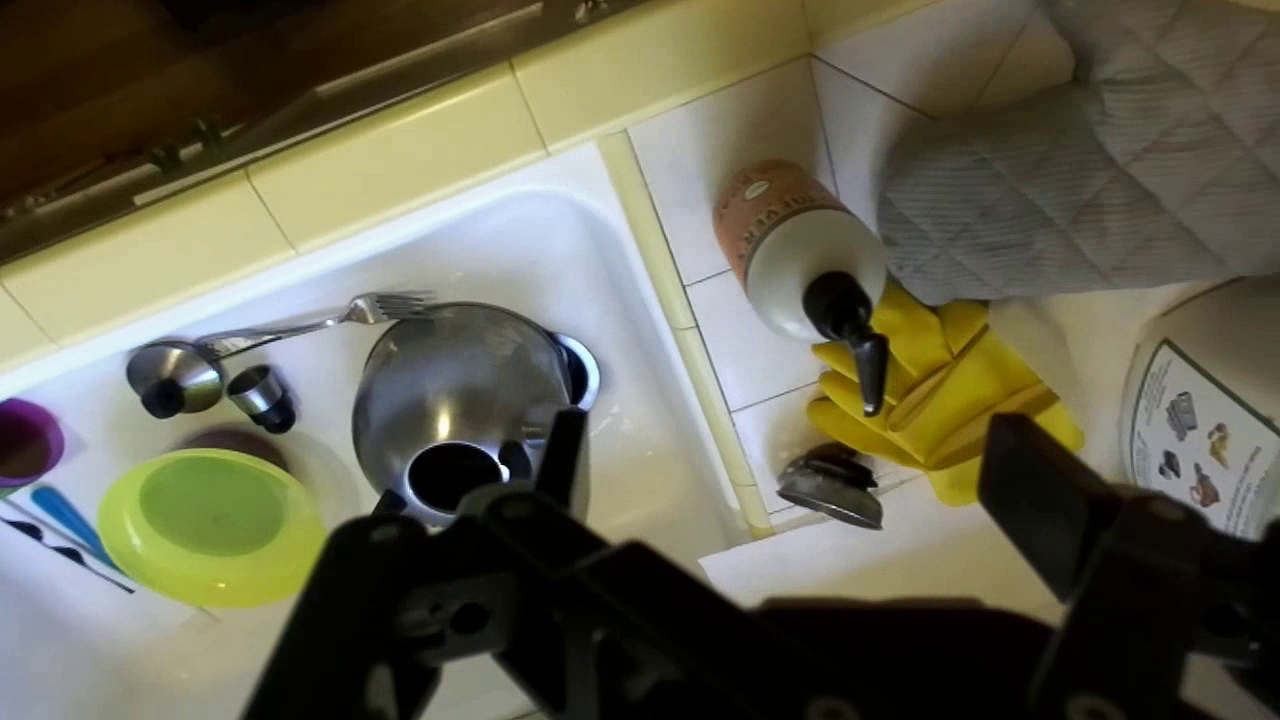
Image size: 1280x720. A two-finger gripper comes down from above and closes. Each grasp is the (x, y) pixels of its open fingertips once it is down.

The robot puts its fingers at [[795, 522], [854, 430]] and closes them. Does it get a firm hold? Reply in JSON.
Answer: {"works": false, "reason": "blocked"}

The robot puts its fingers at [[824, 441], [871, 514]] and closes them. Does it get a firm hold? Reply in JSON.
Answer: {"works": true}

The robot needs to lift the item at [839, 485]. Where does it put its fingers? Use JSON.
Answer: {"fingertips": [[780, 511], [880, 460]]}

